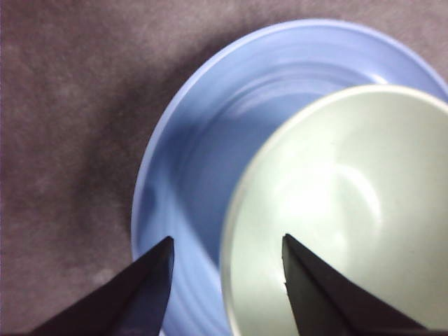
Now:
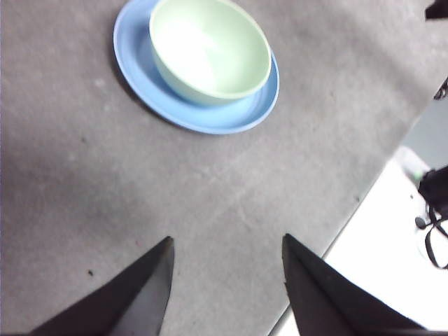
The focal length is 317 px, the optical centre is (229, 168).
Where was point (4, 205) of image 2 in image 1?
out of view
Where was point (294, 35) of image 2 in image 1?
out of view
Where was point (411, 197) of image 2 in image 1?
out of view
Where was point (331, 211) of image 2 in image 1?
out of view
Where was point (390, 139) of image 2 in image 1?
out of view
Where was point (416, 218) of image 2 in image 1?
out of view
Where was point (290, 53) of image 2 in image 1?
out of view
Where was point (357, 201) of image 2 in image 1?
out of view
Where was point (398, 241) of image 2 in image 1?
out of view
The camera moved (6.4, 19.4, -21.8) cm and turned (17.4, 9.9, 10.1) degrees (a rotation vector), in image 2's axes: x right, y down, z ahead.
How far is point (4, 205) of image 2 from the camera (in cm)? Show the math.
Match in image 1: out of view, so can't triangulate
Estimated depth ≈ 25.8 cm
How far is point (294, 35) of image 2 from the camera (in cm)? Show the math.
Match in image 1: out of view, so can't triangulate
Estimated depth ≈ 49.1 cm
